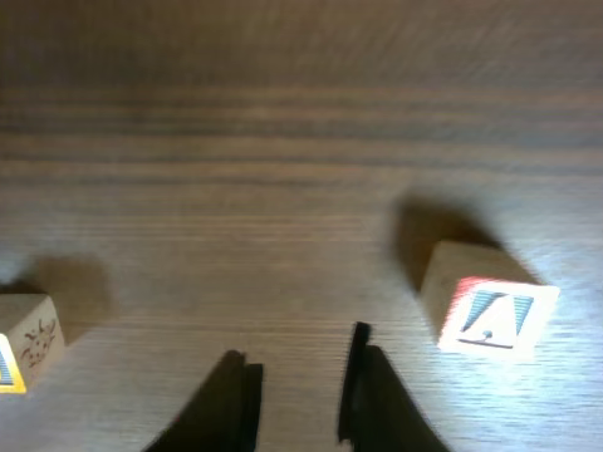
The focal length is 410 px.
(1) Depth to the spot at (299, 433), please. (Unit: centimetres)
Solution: Close to 20.9cm.
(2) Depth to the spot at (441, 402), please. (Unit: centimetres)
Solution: Close to 19.9cm.
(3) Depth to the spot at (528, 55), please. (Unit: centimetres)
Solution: Close to 14.4cm.
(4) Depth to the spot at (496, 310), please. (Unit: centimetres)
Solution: Close to 14.4cm.
